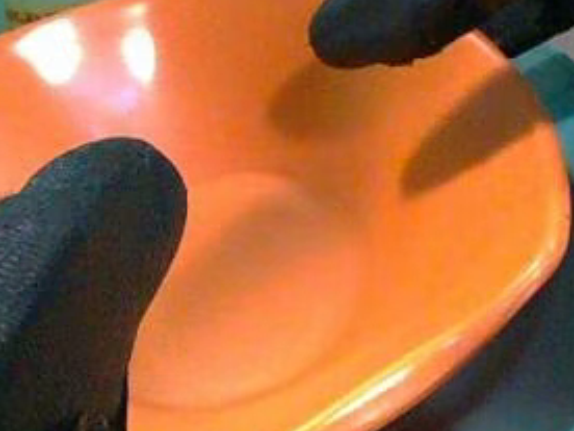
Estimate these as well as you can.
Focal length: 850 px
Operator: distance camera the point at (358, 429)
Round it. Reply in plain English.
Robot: Roughly 6 inches from the viewpoint.
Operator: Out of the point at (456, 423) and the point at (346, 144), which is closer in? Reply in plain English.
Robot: It looks like the point at (456, 423) is nearer.
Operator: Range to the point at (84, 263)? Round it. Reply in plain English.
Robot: Its depth is about 3 inches.
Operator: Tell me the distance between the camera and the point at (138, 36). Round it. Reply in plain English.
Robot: About 12 inches from the camera.
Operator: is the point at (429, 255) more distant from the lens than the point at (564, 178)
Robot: Yes.
